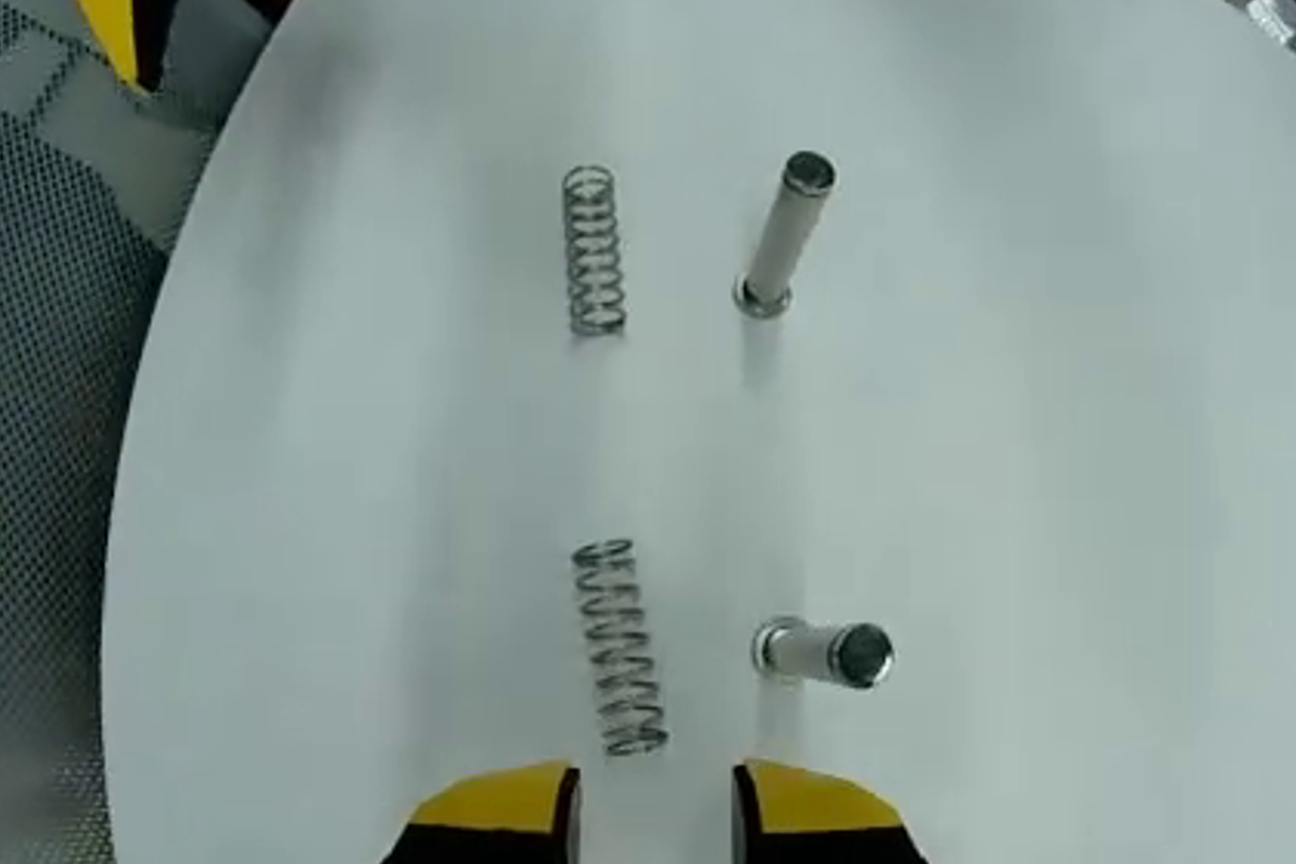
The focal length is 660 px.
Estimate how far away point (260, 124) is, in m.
0.197
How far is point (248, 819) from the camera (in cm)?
14.3
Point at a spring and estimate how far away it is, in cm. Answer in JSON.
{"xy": [603, 566], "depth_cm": 16.3}
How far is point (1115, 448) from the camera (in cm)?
17.6
